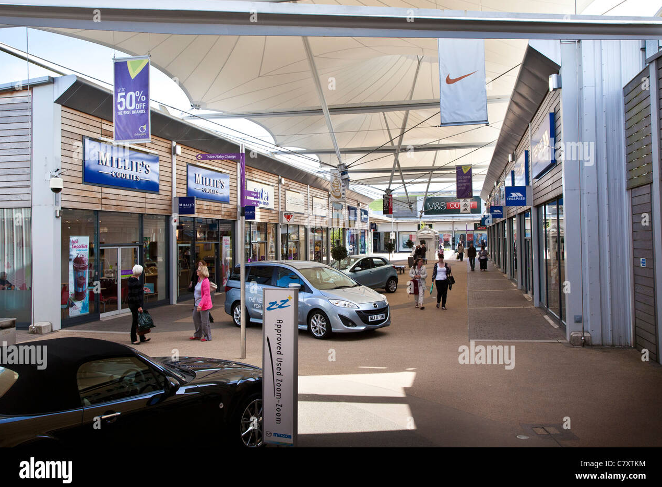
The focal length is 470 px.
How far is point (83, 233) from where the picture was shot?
12.4 meters

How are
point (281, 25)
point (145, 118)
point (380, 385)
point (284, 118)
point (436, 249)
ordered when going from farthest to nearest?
point (436, 249), point (284, 118), point (145, 118), point (380, 385), point (281, 25)

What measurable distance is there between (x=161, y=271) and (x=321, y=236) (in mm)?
20605

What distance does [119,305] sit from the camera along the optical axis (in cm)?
1371

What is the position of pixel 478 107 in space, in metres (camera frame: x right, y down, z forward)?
(3.68, -3.40, 11.63)

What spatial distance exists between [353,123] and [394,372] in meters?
30.2

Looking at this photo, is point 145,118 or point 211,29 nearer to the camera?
point 211,29

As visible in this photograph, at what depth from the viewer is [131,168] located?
14.1 meters

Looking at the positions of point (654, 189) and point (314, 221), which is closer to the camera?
point (654, 189)

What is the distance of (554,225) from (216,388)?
31.0 ft

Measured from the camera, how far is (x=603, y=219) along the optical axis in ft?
28.4

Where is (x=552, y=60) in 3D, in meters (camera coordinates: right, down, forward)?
(4.29, -3.55, 9.04)

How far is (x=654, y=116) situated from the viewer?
719 centimetres

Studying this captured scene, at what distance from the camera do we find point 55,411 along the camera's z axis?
126 inches

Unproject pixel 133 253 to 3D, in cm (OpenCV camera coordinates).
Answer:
(-608, 32, 1443)

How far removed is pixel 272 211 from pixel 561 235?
1763 centimetres

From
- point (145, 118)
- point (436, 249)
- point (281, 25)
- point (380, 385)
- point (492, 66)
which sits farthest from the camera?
point (436, 249)

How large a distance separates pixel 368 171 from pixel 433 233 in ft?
31.7

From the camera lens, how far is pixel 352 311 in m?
9.68

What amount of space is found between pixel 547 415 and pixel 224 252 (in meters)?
16.6

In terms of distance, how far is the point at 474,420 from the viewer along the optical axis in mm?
5315

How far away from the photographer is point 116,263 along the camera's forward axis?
1361cm

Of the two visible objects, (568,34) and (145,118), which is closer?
(568,34)
